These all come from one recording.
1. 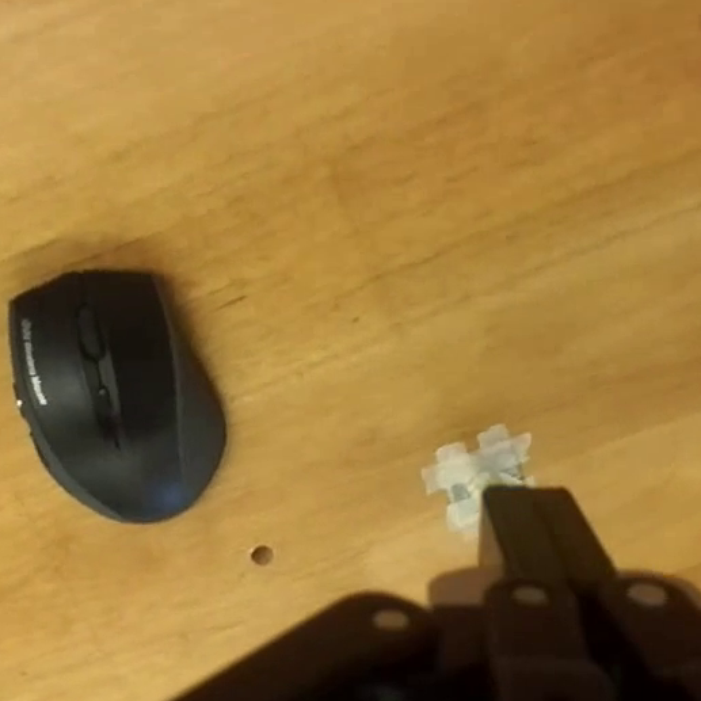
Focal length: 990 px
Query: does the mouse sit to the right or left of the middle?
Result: left
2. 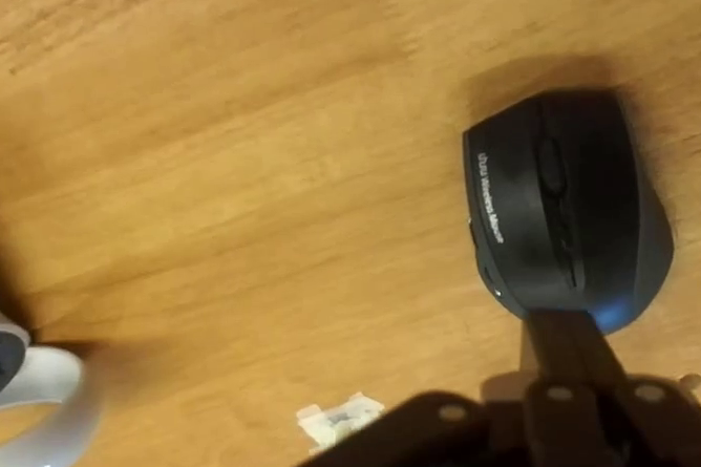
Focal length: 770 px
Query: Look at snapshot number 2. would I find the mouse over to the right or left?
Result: right
